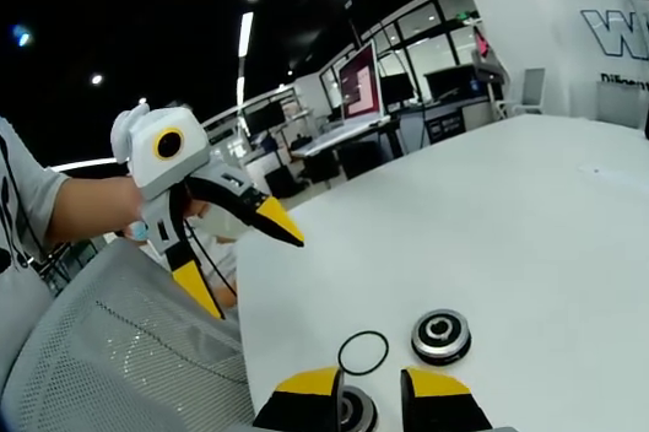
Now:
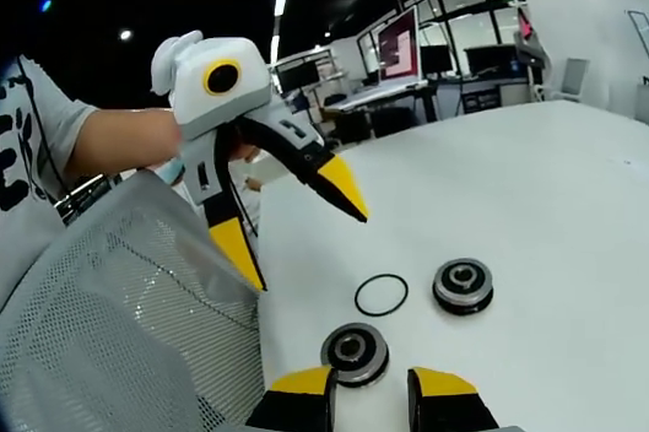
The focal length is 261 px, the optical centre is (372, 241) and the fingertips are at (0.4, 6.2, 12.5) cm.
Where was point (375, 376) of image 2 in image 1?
out of view
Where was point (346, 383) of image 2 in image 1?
out of view
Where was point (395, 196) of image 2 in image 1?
[367, 245]
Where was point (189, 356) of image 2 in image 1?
[187, 416]
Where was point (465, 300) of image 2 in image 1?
[444, 351]
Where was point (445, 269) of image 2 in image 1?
[422, 323]
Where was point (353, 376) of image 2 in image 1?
out of view
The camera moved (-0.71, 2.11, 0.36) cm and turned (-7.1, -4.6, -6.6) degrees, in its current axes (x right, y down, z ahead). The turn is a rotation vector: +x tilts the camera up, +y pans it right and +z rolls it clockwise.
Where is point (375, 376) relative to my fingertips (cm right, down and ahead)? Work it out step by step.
In image 1: out of view, so can't triangulate
Depth ≈ 13.8 cm
Right of the camera ≈ 0.2 cm
Down from the camera ≈ 7.9 cm
From the fingertips = (right, down, depth) - fingertips = (0.2, 7.9, 13.8) - (0.4, 6.2, 12.5) = (-0.2, 1.7, 1.3) cm
If I closed now, would that point be between the fingertips? maybe
